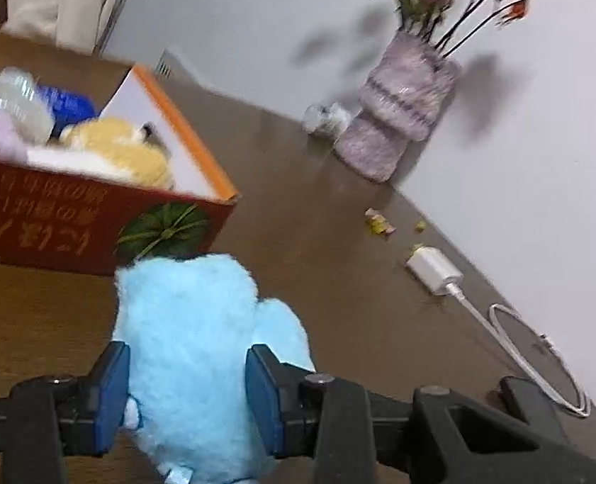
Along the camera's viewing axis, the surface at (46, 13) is 0.95m out.
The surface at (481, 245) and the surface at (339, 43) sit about 0.52m from each other.
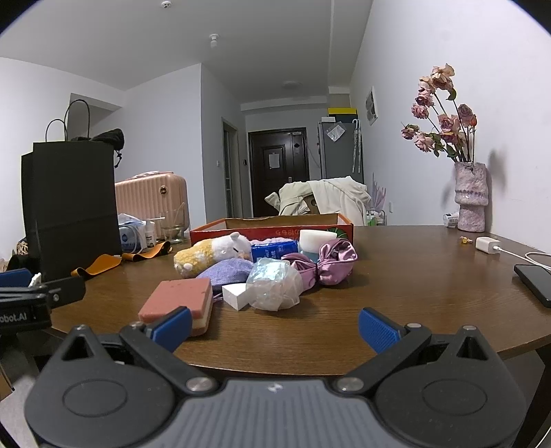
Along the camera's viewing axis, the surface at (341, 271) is 0.35m out.
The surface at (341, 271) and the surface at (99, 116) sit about 4.40m from each other.
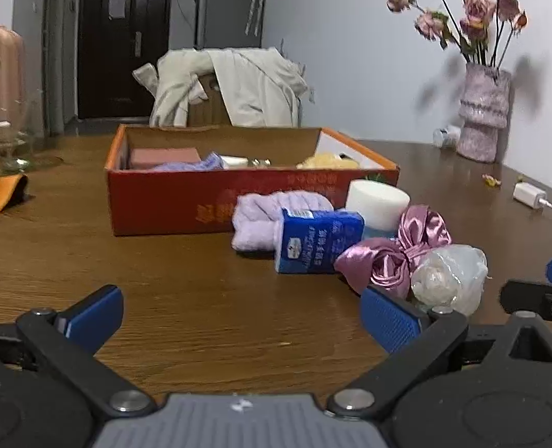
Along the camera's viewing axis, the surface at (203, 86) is 1.25m out.
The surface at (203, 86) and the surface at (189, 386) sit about 1.20m from each other.
